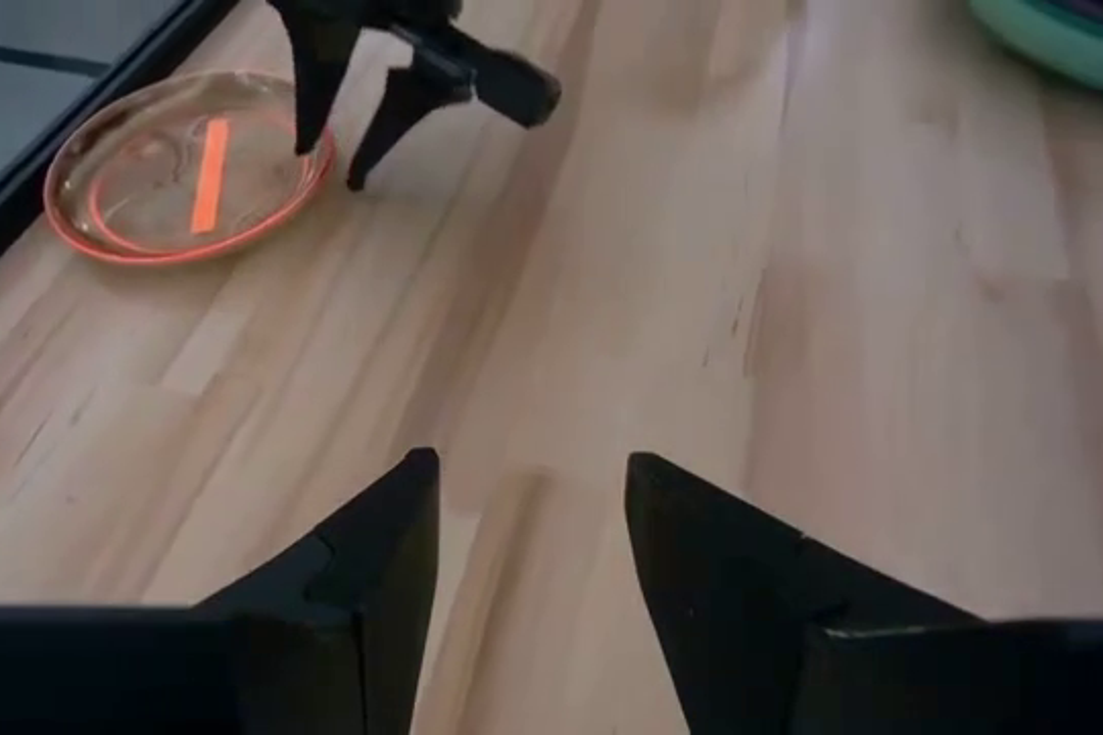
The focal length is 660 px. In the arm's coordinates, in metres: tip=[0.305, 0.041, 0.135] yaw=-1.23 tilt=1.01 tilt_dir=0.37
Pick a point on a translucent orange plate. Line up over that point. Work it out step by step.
Translucent orange plate: at (178, 180)
Where the gripper would land: (538, 688)
Gap right in the image ≈ -0.185 m
Gap up in the image ≈ 0.257 m
Image right, in the arm's axes = (cos(yaw), sin(yaw)) = (cos(-1.23), sin(-1.23)) = (0.334, -0.942)
Image up, in the arm's axes = (-sin(yaw), cos(yaw)) = (0.942, 0.334)
Move = gap right × image right + gap up × image up = -0.185 × (0.334, -0.942) + 0.257 × (0.942, 0.334) = (0.180, 0.260) m
Target = tip + move = (0.305, 0.041) + (0.180, 0.260) = (0.485, 0.301) m
Length of the move = √(0.180² + 0.260²) = 0.316 m
Lined up before the move (within 0.02 m)? 0.316 ≥ 0.02, so no
